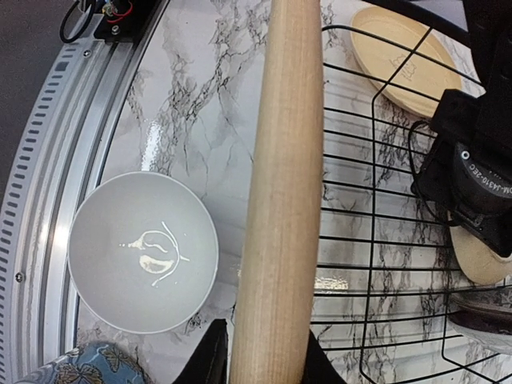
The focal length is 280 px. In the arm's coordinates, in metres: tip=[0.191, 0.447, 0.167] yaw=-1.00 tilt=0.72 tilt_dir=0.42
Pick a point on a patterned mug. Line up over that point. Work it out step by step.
Patterned mug: pixel (72, 366)
Spot straight below the gripper: (255, 327)
Gap right in the picture: about -0.124 m
Gap up in the picture: about -0.063 m
Picture right, in the arm's axes = (cos(yaw), sin(yaw)) = (cos(-1.00), sin(-1.00)) = (0.540, -0.841)
Picture up, in the arm's axes = (-sin(yaw), cos(yaw)) = (0.841, 0.540)
Move = gap right * picture right + gap up * picture up = -0.124 * (0.540, -0.841) + (-0.063) * (0.841, 0.540) = (-0.120, 0.070) m
New position = tip + move = (0.191, 0.447) + (-0.120, 0.070) = (0.071, 0.517) m
Length of the move = sqrt((-0.120)^2 + 0.070^2) = 0.139 m
Lined up before moving (within 0.02 m)? 0.139 >= 0.02, so no
